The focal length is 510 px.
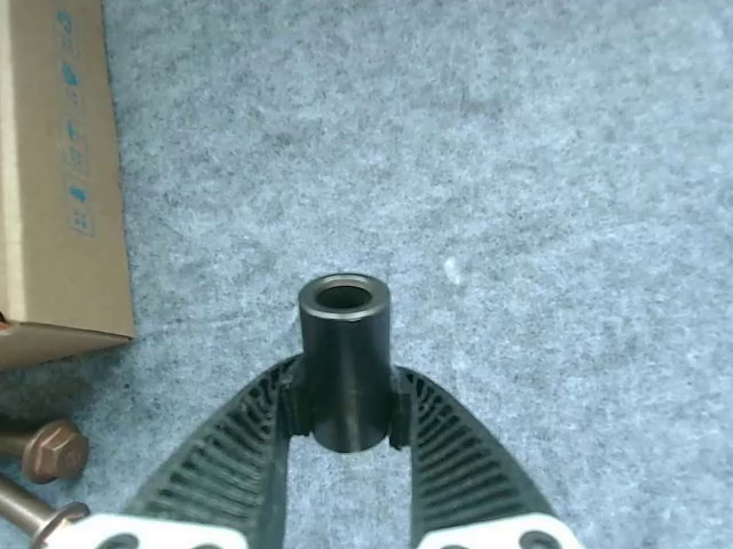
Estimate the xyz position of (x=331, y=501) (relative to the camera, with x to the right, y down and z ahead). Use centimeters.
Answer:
(-1.5, 7.1, 16.3)

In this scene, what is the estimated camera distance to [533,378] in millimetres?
163

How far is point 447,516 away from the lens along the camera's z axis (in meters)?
0.081

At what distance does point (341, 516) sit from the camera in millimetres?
162

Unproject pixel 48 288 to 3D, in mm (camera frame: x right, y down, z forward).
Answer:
(-93, 4, 146)

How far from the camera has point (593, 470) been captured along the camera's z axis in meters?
0.155

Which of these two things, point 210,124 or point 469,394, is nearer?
point 469,394

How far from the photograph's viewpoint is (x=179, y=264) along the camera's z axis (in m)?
0.186

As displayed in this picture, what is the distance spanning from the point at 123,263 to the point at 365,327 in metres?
0.123

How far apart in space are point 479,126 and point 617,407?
0.103 metres

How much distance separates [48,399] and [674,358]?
0.209 meters

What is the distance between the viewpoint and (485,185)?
0.177 metres

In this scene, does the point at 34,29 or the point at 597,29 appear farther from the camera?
the point at 597,29

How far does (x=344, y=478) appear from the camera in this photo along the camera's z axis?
164 millimetres

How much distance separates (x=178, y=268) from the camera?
18.6cm

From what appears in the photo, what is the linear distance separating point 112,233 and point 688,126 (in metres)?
0.201

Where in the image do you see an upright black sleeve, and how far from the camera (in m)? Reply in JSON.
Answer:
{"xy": [344, 353], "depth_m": 0.103}

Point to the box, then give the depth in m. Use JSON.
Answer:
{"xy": [56, 173], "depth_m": 0.159}

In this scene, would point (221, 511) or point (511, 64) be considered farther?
point (511, 64)
